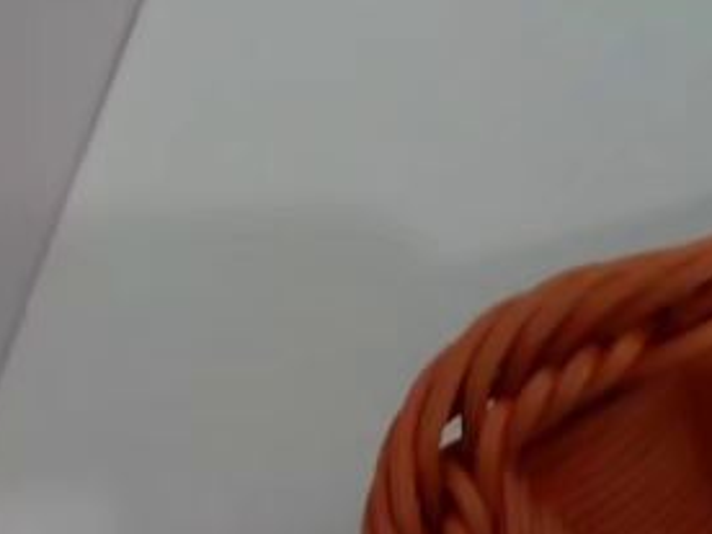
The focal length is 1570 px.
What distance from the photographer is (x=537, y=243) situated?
29.3 cm

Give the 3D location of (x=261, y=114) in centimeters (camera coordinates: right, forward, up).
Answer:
(-1.9, 31.3, 3.0)

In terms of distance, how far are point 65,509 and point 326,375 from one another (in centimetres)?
5.9

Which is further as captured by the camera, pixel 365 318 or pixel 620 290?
pixel 365 318

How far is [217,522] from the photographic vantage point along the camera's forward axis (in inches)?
11.91

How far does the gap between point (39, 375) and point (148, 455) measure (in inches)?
1.08

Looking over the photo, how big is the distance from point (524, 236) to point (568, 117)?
0.023 metres

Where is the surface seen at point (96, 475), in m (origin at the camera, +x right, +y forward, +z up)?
(-0.051, 0.308, -0.042)

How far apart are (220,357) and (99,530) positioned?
0.042 meters

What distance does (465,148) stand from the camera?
0.989 ft

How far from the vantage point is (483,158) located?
30.0 cm

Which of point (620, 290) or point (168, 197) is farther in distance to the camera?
point (168, 197)

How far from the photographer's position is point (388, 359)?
0.299 m

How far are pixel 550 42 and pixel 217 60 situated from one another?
0.066 metres

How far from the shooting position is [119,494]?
1.008 ft

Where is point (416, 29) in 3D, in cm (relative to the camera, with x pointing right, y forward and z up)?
(1.2, 30.8, 4.6)

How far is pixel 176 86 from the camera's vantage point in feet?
1.040

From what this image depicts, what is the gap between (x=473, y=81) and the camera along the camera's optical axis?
0.303 meters

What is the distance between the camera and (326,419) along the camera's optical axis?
30.0 centimetres

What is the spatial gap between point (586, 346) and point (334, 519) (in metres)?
0.119
